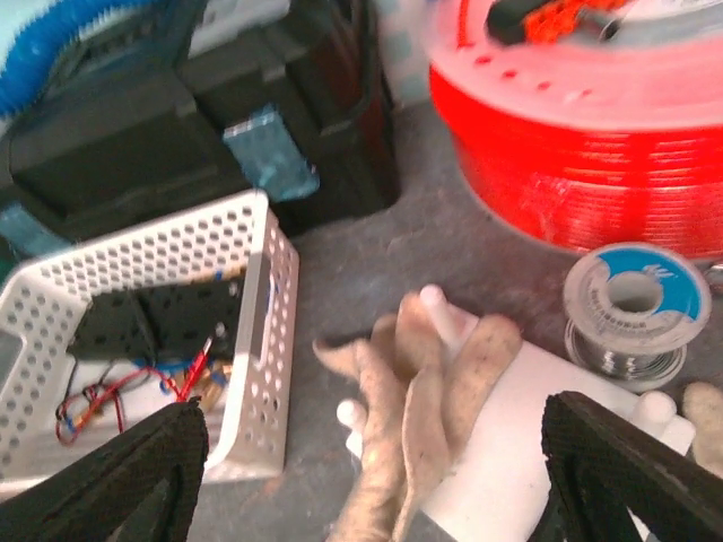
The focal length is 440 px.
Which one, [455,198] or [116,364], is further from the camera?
[116,364]

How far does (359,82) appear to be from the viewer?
31.6 centimetres

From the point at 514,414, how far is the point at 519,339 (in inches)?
1.83

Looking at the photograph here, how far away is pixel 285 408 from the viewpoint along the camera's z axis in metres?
0.322

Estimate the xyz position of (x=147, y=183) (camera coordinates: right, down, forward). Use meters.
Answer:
(-0.164, -0.066, 0.339)

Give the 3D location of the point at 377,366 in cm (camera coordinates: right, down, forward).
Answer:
(1.1, 5.6, 25.5)

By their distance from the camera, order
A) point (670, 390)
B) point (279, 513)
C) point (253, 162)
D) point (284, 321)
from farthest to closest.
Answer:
point (284, 321), point (253, 162), point (279, 513), point (670, 390)

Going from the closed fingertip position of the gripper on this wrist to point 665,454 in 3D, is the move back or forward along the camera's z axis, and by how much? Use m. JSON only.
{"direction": "back", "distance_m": 0.029}

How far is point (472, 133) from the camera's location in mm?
285

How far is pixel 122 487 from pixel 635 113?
0.247 metres

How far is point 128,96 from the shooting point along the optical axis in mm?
292

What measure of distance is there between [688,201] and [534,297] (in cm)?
10.6

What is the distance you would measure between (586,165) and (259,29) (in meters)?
0.209

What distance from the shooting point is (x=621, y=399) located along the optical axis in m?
0.240

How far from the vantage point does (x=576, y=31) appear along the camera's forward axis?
0.253 meters

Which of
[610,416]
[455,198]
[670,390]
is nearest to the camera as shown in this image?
[610,416]

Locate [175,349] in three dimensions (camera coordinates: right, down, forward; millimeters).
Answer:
(-153, 67, 365)

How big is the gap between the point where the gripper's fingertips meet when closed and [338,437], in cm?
22.6

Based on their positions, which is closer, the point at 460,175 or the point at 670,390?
the point at 670,390

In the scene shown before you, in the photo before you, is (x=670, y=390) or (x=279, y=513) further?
(x=279, y=513)

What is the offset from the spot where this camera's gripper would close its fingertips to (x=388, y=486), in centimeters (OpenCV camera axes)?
(1.4, 7.9, 12.9)

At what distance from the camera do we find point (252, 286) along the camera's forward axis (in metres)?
0.296

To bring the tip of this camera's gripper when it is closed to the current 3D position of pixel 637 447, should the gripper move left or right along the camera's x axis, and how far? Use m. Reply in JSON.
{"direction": "right", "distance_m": 0.043}

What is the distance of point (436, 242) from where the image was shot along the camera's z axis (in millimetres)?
363

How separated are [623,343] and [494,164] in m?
0.139

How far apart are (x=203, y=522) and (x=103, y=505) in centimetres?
28.7

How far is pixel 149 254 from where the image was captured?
0.404 meters
